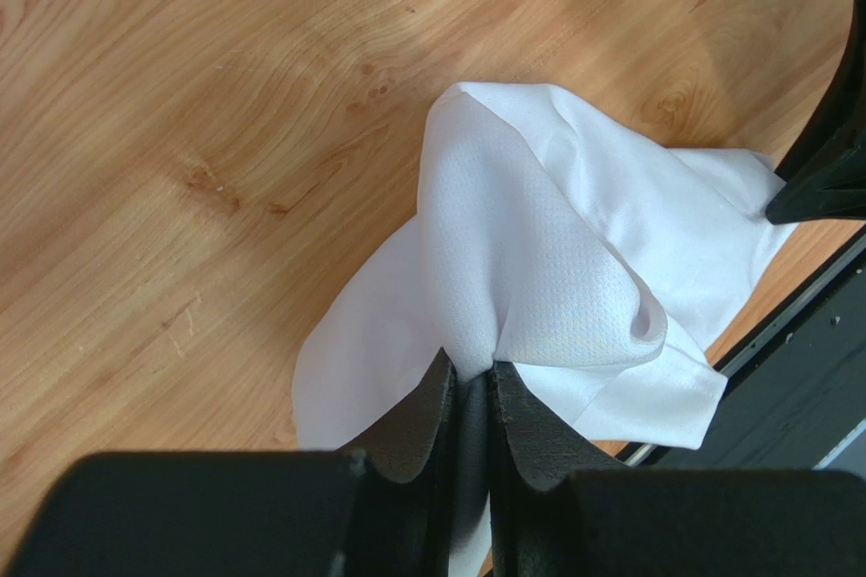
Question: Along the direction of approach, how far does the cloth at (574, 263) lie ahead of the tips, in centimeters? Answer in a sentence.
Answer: In the gripper's forward direction, the gap from the tips to the cloth at (574, 263) measures 1.1 cm.

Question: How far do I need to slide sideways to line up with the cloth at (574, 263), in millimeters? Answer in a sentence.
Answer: The lateral offset of the cloth at (574, 263) from the gripper fingertips is 26 mm right.

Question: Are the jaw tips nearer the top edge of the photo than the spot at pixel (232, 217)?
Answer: No.

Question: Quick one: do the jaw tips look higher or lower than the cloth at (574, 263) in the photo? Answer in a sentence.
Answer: In the photo, the jaw tips appear lower than the cloth at (574, 263).

